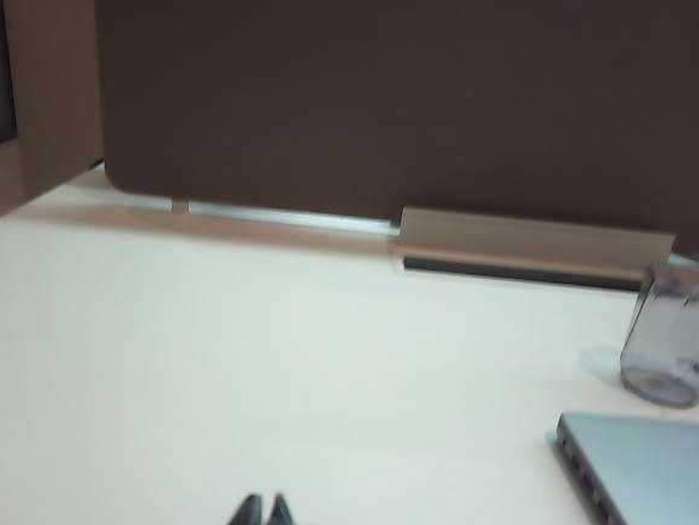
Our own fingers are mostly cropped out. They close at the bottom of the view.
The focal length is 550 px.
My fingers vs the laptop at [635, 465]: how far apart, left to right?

Right 8.1 inches.

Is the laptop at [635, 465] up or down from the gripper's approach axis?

Down.

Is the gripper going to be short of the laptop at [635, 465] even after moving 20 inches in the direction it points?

No.

